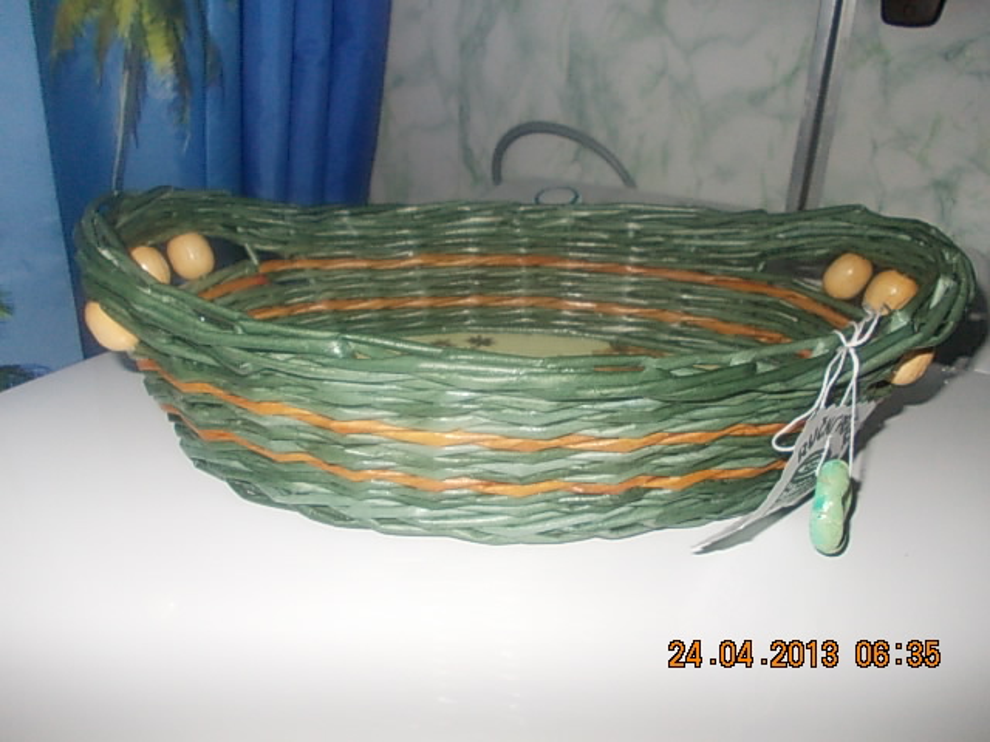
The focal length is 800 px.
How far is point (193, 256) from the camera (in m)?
0.342
